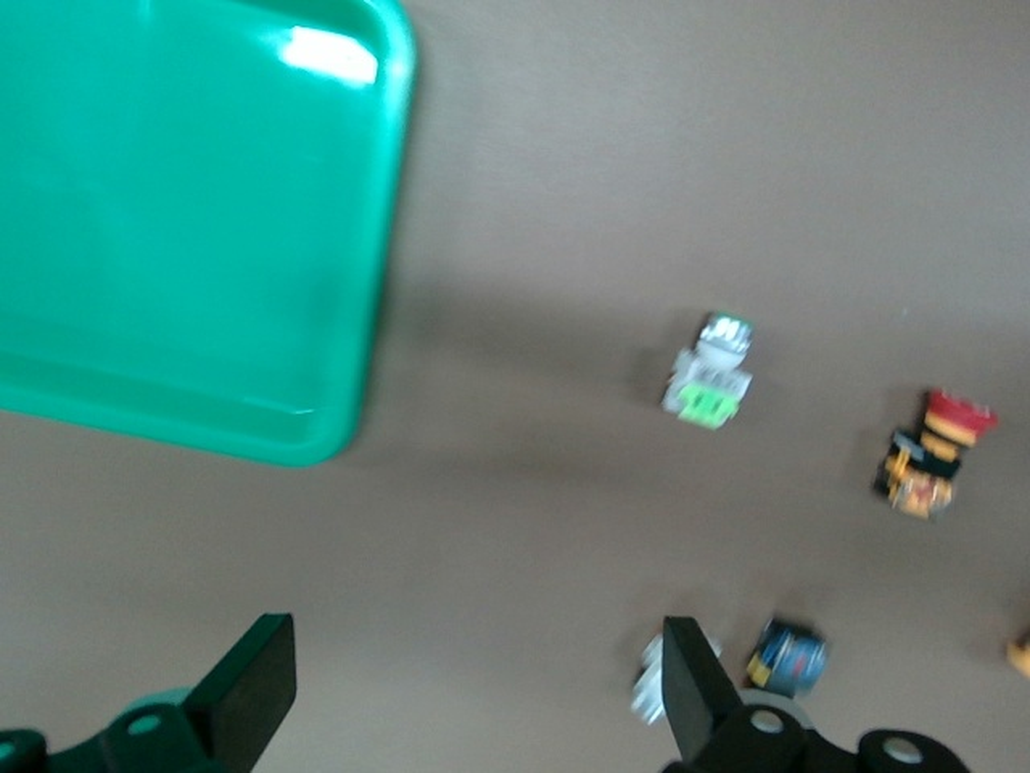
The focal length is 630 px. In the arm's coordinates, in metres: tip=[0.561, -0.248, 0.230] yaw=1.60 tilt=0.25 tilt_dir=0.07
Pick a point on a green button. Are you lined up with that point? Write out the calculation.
Green button: at (708, 376)
Going straight down, the gripper lands at: (497, 368)
Gap right in the image ≈ 0.123 m
Gap up in the image ≈ 0.000 m
Image right, in the arm's axes = (cos(yaw), sin(yaw)) = (cos(1.60), sin(1.60)) = (-0.029, 1.000)
Image up, in the arm's axes = (-sin(yaw), cos(yaw)) = (-1.000, -0.029)
Move = gap right × image right + gap up × image up = 0.123 × (-0.029, 1.000) + 0.000 × (-1.000, -0.029) = (-0.004, 0.123) m
Goal = tip + move = (0.561, -0.248) + (-0.004, 0.123) = (0.557, -0.125) m
Distance to move = √((-0.004)² + 0.123²) = 0.123 m
Lined up (within 0.02 m)? 0.123 ≥ 0.02, so no
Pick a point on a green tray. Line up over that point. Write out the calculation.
Green tray: at (195, 226)
Going straight down, the gripper lands at: (497, 368)
Gap right in the image ≈ -0.169 m
Gap up in the image ≈ 0.089 m
Image right, in the arm's axes = (cos(yaw), sin(yaw)) = (cos(1.60), sin(1.60)) = (-0.029, 1.000)
Image up, in the arm's axes = (-sin(yaw), cos(yaw)) = (-1.000, -0.029)
Move = gap right × image right + gap up × image up = -0.169 × (-0.029, 1.000) + 0.089 × (-1.000, -0.029) = (-0.084, -0.172) m
Goal = tip + move = (0.561, -0.248) + (-0.084, -0.172) = (0.477, -0.420) m
Distance to move = √((-0.084)² + (-0.172)²) = 0.191 m
Lined up before the move (within 0.02 m)? 0.191 ≥ 0.02, so no
